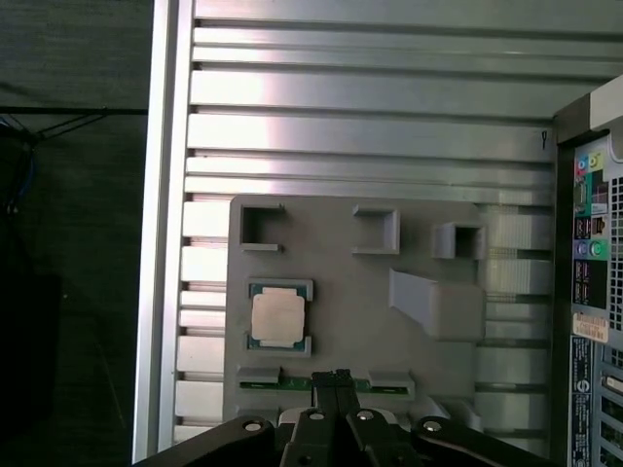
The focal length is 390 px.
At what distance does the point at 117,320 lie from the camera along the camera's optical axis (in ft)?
3.899

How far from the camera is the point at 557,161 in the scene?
0.328 metres

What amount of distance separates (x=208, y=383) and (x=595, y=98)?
0.385m

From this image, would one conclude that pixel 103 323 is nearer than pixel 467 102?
No

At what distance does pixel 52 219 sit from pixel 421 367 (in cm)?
127.7

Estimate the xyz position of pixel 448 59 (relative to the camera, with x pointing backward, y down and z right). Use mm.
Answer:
(-347, -161, 126)

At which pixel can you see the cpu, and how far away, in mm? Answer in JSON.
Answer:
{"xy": [277, 315], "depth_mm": 320}

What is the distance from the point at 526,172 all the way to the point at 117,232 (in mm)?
1173

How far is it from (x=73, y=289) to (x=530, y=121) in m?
1.294

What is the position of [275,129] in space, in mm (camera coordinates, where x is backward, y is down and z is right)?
(-347, -97, -30)

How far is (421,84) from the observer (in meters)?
0.347

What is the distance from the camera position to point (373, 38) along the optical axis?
34.9 cm

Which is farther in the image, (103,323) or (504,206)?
(103,323)

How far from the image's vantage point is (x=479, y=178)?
344 millimetres

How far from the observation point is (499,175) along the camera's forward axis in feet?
1.129

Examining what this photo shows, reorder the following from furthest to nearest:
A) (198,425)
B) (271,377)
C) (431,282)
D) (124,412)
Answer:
(124,412), (198,425), (271,377), (431,282)

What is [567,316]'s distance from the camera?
0.322 metres

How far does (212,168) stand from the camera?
0.347m
